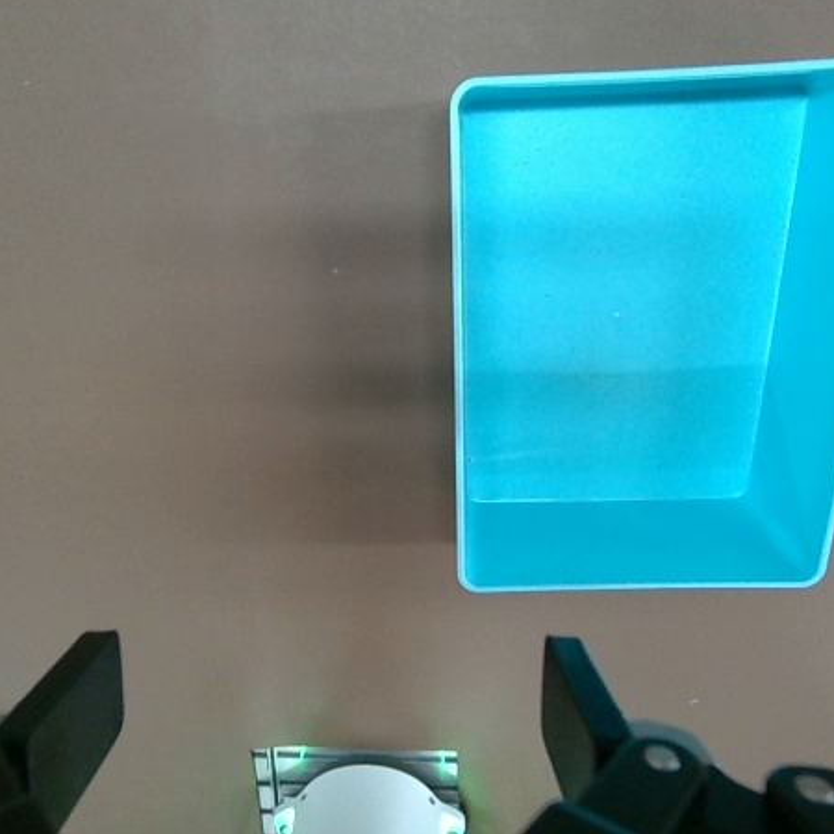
The turquoise bin seen at <675, 234> — how far ahead of the fingertips along the approach axis? 0.341 metres
If you want to line up with the turquoise bin seen at <675, 234>, is it a left or a right move? right
Need the vertical delta between the gripper's pointing axis and the turquoise bin seen at <675, 234> in end-effector coordinates. up by 0.130 metres
